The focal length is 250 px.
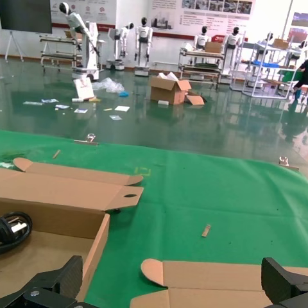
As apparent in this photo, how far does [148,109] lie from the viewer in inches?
154.21

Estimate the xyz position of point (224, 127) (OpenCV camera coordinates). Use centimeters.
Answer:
(99.0, -37.2, 350.1)

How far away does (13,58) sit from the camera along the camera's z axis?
20.921 feet

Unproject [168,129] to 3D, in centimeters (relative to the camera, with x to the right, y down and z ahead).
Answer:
(18.4, -30.7, 321.7)

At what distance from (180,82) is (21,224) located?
13.351ft

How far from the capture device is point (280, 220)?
0.48m

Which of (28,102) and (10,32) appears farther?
(10,32)

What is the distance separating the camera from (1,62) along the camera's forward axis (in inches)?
233.56

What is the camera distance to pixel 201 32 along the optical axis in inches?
225.12

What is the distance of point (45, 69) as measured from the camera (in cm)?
585.5

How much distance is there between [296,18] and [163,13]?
111.57 inches

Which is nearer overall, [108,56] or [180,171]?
[180,171]

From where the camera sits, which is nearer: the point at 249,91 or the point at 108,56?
the point at 249,91

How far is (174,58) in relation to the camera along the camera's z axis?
6207 mm

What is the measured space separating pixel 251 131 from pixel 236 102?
1476mm

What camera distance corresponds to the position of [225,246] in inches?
16.18

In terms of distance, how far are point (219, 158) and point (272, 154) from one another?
7.809 feet
